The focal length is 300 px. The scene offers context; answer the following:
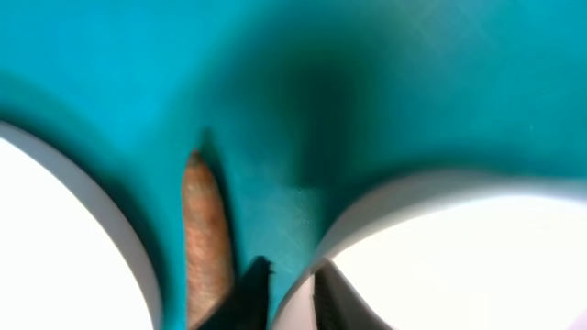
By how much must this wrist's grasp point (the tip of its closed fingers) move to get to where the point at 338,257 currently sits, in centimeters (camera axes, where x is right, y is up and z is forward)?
(2.1, -0.5, 3.2)

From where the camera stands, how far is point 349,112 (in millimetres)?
109

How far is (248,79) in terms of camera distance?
0.11m

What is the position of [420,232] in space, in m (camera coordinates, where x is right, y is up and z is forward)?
(0.052, -0.027, 0.118)

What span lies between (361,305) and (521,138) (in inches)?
3.33

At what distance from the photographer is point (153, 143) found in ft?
0.41

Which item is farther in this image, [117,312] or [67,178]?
[117,312]

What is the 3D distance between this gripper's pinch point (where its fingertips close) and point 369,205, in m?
0.04

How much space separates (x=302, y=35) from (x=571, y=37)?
84mm

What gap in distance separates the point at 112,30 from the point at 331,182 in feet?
0.34

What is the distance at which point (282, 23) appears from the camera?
103 millimetres

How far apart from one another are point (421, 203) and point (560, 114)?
0.174 feet

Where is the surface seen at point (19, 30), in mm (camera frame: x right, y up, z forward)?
(-111, 55, 121)

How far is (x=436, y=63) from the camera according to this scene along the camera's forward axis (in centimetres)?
9.9

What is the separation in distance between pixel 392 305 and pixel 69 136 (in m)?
0.16

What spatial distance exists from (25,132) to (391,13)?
6.25 inches

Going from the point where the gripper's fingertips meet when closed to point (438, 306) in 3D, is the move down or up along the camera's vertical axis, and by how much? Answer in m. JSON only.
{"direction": "down", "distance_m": 0.026}

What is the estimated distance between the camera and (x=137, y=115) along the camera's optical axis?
124mm

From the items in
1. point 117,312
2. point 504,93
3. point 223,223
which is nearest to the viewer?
point 504,93

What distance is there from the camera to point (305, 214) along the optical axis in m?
0.12

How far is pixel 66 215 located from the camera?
135 mm

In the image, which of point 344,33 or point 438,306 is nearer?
point 344,33

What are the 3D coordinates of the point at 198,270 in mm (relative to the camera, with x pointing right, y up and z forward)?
(-37, -43, 120)

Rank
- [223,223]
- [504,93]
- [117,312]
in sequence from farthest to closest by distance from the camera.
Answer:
1. [117,312]
2. [223,223]
3. [504,93]

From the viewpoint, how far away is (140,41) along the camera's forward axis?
114 millimetres

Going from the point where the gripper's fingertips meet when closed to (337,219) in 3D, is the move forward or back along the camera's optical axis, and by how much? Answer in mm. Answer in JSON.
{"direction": "forward", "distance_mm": 28}
